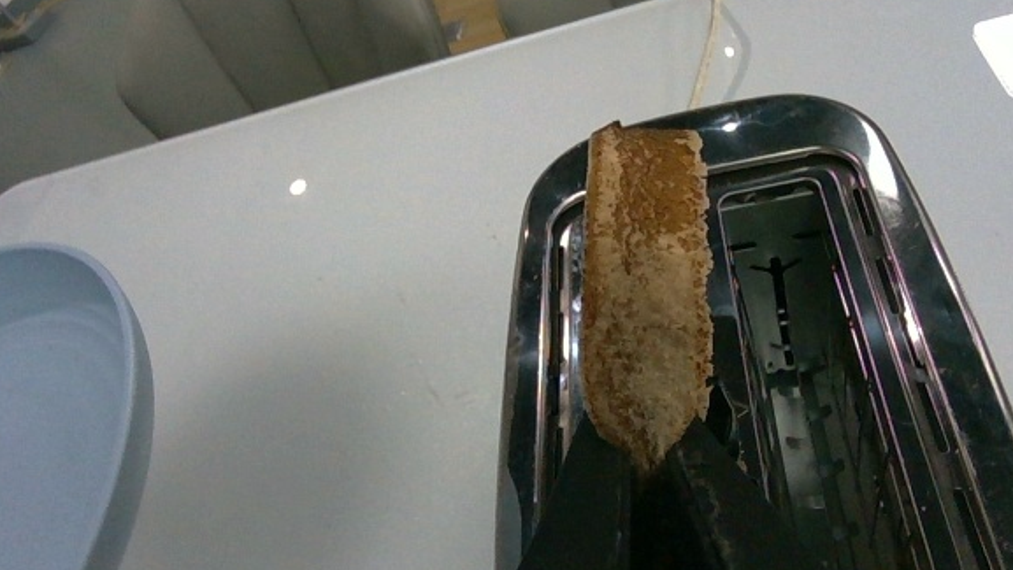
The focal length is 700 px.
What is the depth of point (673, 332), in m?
0.09
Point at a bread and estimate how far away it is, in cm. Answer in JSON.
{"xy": [645, 309], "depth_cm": 8.8}
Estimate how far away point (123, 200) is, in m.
0.77
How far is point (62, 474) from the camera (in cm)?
21.3
